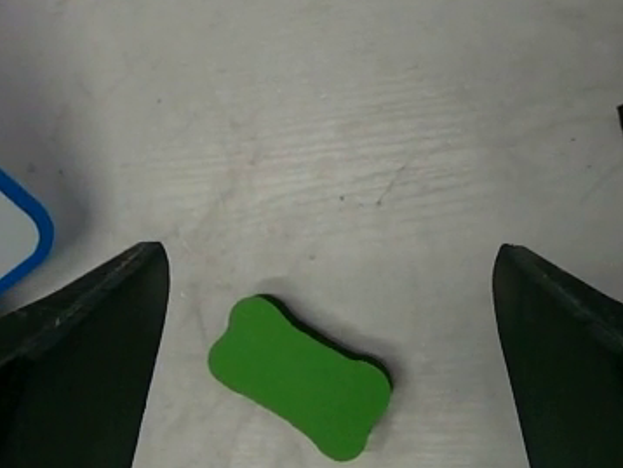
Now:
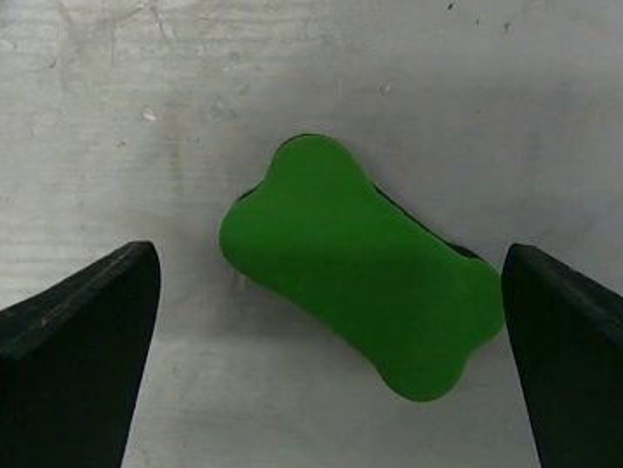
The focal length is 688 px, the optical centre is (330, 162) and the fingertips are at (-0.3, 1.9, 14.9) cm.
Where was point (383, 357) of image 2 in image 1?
[321, 430]
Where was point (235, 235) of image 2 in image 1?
[216, 361]
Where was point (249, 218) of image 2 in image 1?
[223, 349]
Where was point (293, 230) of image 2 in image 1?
[253, 353]
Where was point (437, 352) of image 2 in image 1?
[353, 423]
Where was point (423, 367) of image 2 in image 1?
[347, 435]
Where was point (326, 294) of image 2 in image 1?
[279, 391]
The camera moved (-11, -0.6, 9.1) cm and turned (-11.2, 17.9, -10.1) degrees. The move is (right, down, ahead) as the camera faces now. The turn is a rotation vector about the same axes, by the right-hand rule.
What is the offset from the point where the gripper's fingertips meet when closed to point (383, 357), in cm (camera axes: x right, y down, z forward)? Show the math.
Match in image 1: (321, 430)
Lens distortion: small
Corrected for the turn = (321, 430) rotated by (11.2, -17.9, 10.1) degrees = (68, 271)
Shift in x = 68 − 383 = -315 px
Pixels from centre = 68 − 330 = -262 px
Depth = (focal length × move right − pixels from centre × move ahead) / shift = (688 × (-11) − (-262) × 9.1) / (-315) = (-7568 − (-2384.2)) / (-315) = -5183.8 / (-315) = 16.5 cm
Right of the camera = (x − centre x) × depth / focal length = (383 − 330) × 16.5 / 688 = 1.3 cm
Down from the camera = (y − centre y) × depth / focal length = (357 − 162) × 16.5 / 688 = 4.7 cm
From the fingertips = (right, down, depth) − fingertips = (1.3, 4.7, 16.5) − (-0.3, 1.9, 14.9) = (1.6, 2.8, 1.6) cm
Between the fingers? no
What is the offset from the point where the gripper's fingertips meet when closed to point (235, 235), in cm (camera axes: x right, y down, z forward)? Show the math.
Match in image 1: (216, 361)
Lens distortion: small
Corrected for the turn = (216, 361) rotated by (11.2, -17.9, 10.1) degrees = (-41, 191)
Shift in x = -41 − 235 = -276 px
Pixels from centre = -41 − 330 = -371 px
Depth = (focal length × move right − pixels from centre × move ahead) / shift = (688 × (-11) − (-371) × 9.1) / (-276) = (-7568 − (-3376.1)) / (-276) = -4191.9 / (-276) = 15.2 cm
Right of the camera = (x − centre x) × depth / focal length = (235 − 330) × 15.2 / 688 = -2.1 cm
Down from the camera = (y − centre y) × depth / focal length = (235 − 162) × 15.2 / 688 = 1.6 cm
From the fingertips = (right, down, depth) − fingertips = (-2.1, 1.6, 15.2) − (-0.3, 1.9, 14.9) = (-1.8, -0.3, 0.3) cm
Between the fingers? yes
